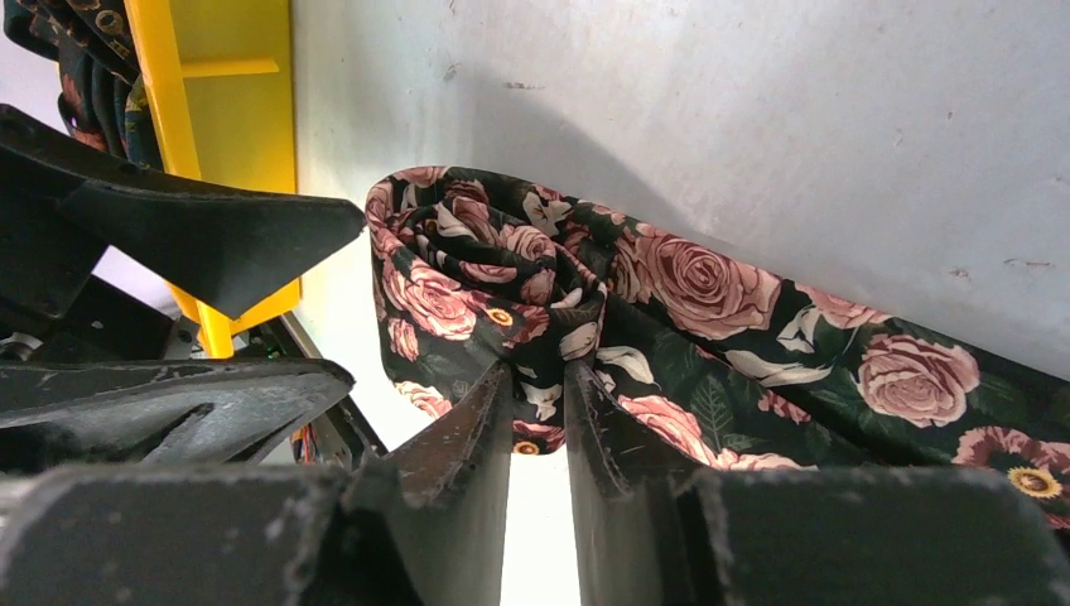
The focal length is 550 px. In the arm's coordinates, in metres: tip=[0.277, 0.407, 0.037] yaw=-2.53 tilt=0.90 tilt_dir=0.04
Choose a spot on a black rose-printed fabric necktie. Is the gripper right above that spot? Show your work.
Black rose-printed fabric necktie: pixel (777, 378)
Where the gripper would land: (537, 368)
Offset right in the image ≈ 0.055 m
Offset up in the image ≈ 0.012 m
Image right, in the arm's axes = (cos(yaw), sin(yaw)) = (cos(-2.53), sin(-2.53)) = (-0.819, -0.574)
Image up, in the arm's axes = (-sin(yaw), cos(yaw)) = (0.574, -0.819)
Move = offset right * image right + offset up * image up = 0.055 * (-0.819, -0.574) + 0.012 * (0.574, -0.819) = (-0.038, -0.041) m
Target = tip + move = (0.277, 0.407) + (-0.038, -0.041) = (0.239, 0.366) m
Distance to move = sqrt((-0.038)^2 + (-0.041)^2) = 0.056 m
Lined up (within 0.02 m)? 0.056 >= 0.02, so no
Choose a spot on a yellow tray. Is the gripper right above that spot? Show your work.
Yellow tray: pixel (213, 44)
Where the gripper would land: (537, 368)
Offset right in the image ≈ -0.173 m
Offset up in the image ≈ 0.083 m
Image right, in the arm's axes = (cos(yaw), sin(yaw)) = (cos(-2.53), sin(-2.53)) = (-0.819, -0.574)
Image up, in the arm's axes = (-sin(yaw), cos(yaw)) = (0.574, -0.819)
Move = offset right * image right + offset up * image up = -0.173 * (-0.819, -0.574) + 0.083 * (0.574, -0.819) = (0.189, 0.031) m
Target = tip + move = (0.277, 0.407) + (0.189, 0.031) = (0.466, 0.438) m
Distance to move = sqrt(0.189^2 + 0.031^2) = 0.192 m
Lined up (within 0.02 m)? 0.192 >= 0.02, so no
